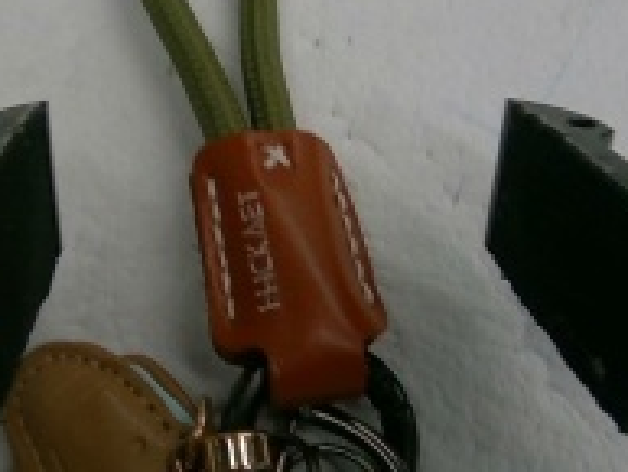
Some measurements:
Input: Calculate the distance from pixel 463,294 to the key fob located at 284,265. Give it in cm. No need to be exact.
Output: 3 cm
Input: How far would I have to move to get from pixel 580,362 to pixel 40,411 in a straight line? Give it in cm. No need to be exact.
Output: 7 cm
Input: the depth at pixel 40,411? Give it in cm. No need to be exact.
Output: 9 cm
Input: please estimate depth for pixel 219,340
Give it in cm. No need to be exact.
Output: 9 cm
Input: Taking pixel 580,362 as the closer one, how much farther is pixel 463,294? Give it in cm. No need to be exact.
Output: 3 cm
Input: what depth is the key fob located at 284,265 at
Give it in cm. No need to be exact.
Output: 9 cm
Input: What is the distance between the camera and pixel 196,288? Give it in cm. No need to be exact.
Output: 11 cm
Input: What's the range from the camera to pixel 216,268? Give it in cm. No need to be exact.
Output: 10 cm
